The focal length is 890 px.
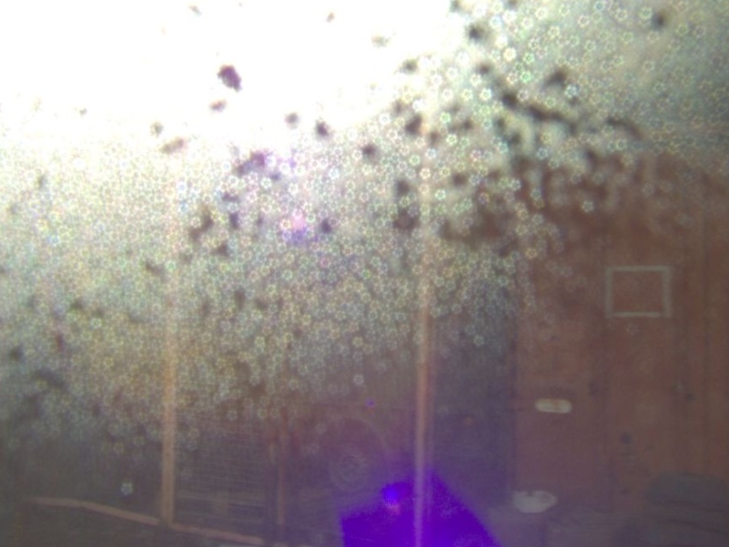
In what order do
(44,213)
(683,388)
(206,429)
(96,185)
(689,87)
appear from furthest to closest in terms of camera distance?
1. (96,185)
2. (689,87)
3. (44,213)
4. (206,429)
5. (683,388)

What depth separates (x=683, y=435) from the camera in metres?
5.18

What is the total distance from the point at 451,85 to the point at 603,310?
1.60 meters

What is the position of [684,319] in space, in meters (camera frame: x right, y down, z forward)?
(1.84, 0.26, 5.22)

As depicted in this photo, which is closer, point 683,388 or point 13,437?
point 683,388

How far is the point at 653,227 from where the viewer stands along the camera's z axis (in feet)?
17.6

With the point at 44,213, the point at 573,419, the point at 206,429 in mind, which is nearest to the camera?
the point at 573,419

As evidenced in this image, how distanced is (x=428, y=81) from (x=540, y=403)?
203 centimetres

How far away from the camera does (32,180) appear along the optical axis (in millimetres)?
7380

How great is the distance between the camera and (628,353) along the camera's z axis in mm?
5374

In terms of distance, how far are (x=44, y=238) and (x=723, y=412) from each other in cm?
532

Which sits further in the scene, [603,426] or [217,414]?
[217,414]

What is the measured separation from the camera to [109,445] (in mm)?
7033

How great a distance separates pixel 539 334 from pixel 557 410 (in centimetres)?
46

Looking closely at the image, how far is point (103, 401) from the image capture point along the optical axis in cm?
707

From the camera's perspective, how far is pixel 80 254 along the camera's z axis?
27428 mm

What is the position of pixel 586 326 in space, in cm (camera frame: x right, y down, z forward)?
(135, 31, 552)

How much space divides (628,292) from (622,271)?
0.42 ft

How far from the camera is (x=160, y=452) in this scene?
7068 millimetres

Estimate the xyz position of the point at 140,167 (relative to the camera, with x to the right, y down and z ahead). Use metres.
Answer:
(-4.81, -2.18, 19.07)

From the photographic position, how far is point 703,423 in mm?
5155

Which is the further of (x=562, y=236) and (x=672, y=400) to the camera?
(x=562, y=236)

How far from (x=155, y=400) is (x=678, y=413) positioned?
4.03 meters
